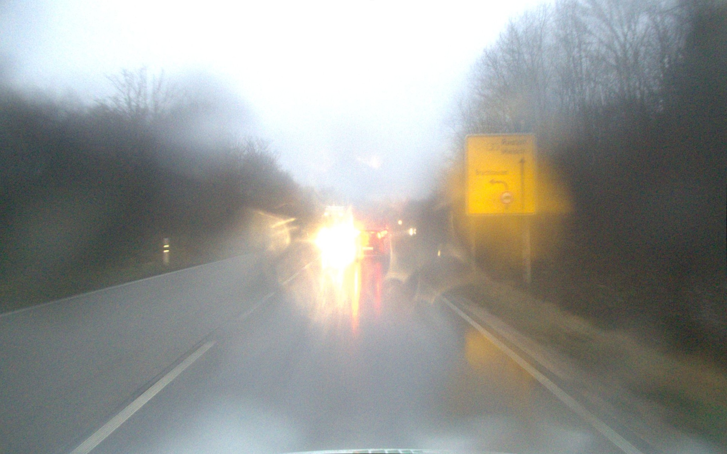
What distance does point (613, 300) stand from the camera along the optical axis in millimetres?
16054

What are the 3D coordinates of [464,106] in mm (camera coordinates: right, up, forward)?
(3041, 3595, 19677)

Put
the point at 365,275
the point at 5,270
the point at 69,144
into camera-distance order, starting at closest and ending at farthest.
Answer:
the point at 5,270 < the point at 69,144 < the point at 365,275

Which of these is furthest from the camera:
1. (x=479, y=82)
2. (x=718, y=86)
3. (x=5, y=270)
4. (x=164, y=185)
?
(x=164, y=185)

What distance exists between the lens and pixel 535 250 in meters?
19.6

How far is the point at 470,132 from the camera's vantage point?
64.8 ft

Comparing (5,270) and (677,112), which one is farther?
(5,270)

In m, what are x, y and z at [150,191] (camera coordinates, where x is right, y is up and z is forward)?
(-11.98, 1.65, 33.53)

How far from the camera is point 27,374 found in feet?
20.3

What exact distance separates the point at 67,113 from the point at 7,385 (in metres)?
23.4

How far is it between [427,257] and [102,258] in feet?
38.5

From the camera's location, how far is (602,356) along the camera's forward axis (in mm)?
7518

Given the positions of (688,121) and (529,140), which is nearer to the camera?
(688,121)

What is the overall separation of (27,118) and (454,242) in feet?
46.0

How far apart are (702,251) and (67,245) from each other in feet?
63.2

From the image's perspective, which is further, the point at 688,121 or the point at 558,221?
the point at 558,221

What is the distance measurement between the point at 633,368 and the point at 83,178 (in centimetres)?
2378

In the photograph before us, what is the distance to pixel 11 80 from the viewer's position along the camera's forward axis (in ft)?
70.4

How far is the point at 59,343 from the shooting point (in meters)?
7.72

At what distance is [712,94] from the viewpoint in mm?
12224

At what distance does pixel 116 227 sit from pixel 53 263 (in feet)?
37.5

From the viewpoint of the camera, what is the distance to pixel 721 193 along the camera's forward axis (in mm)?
12548

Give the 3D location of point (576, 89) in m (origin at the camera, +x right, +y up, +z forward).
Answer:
(6.46, 3.99, 19.12)
